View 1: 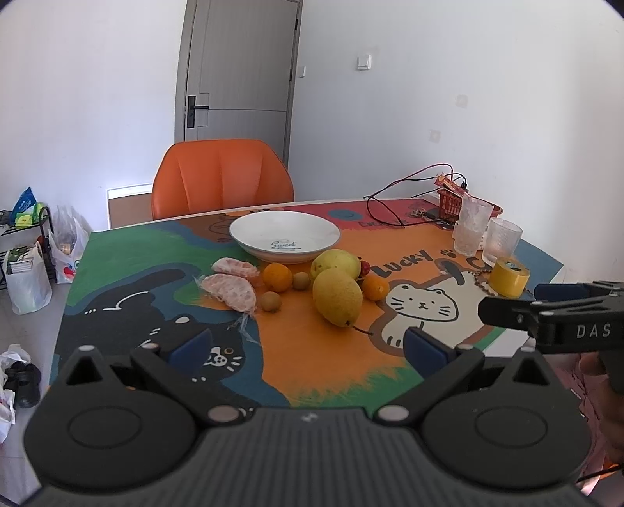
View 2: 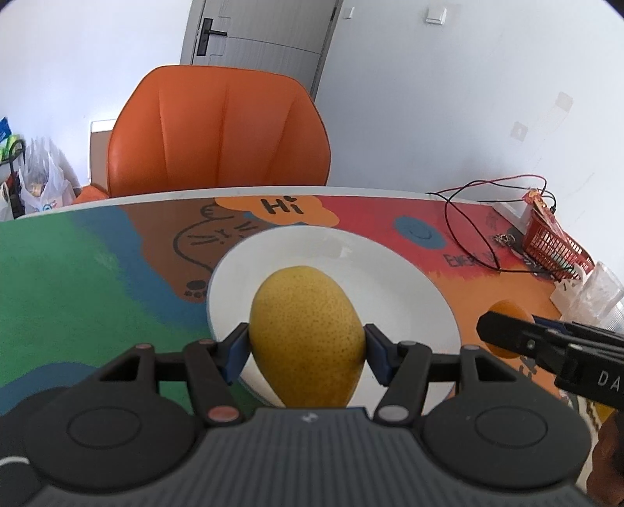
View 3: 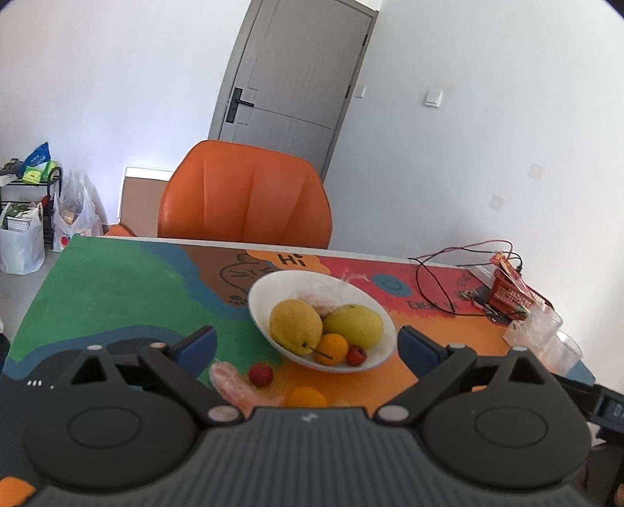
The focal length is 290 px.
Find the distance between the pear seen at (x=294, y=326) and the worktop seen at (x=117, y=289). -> About 254 millimeters
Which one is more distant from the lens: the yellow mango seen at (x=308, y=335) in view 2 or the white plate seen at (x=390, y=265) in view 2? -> The white plate
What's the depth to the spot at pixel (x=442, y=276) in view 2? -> About 354 millimeters
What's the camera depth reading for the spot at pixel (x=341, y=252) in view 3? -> About 682 millimeters
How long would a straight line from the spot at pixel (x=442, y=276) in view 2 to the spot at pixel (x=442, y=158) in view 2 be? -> About 815 millimeters
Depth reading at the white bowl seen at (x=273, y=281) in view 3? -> About 414 millimeters
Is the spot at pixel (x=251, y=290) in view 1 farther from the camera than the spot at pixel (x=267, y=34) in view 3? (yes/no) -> No
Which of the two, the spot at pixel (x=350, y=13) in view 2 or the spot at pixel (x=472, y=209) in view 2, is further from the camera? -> The spot at pixel (x=350, y=13) in view 2
